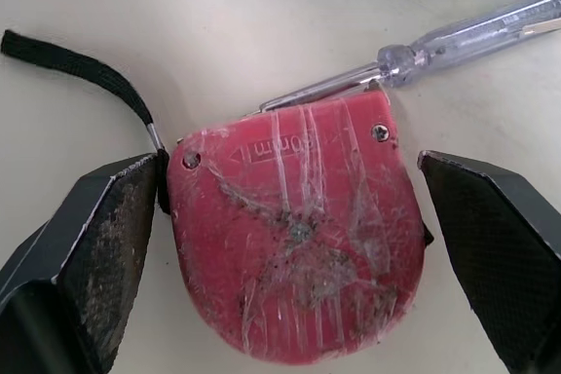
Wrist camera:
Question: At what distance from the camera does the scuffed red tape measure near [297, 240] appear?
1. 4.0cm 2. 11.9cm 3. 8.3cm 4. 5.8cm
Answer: 3

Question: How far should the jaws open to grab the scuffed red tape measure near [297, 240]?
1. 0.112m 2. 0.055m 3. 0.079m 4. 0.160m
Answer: 2

